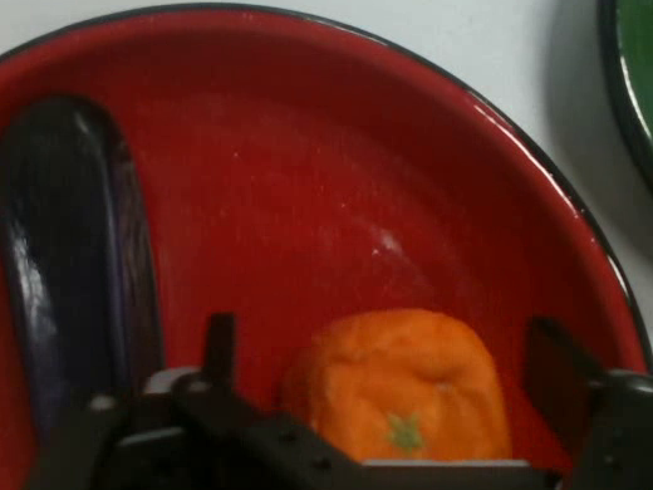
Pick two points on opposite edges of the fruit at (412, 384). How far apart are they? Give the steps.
Physical size ≈ 6.0 cm
Opposite edges: (285, 384), (500, 384)
Apparent size = 500 - 285 = 215 px
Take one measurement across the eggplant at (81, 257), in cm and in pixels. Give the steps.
Physical size ≈ 4.2 cm
Opposite edges: (5, 272), (148, 245)
Apparent size = √((148 - 5)² + (272 - 245)²) = 146 px
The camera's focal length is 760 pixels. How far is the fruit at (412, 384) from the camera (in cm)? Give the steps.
Depth = focal length × physical size / apparent size = 760 × 6.0 / 215 = 21.2 cm
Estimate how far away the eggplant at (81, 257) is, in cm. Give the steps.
Depth = focal length × physical size / apparent size = 760 × 4.2 / 146 = 21.9 cm
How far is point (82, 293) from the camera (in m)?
0.219
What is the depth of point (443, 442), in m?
0.198
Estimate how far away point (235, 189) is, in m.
0.250
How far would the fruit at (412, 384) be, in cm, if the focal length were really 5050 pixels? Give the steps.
Depth = focal length × physical size / apparent size = 5050 × 6.0 / 215 = 140.9 cm
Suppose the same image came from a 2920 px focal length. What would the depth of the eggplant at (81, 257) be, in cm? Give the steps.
Depth = focal length × physical size / apparent size = 2920 × 4.2 / 146 = 84.0 cm
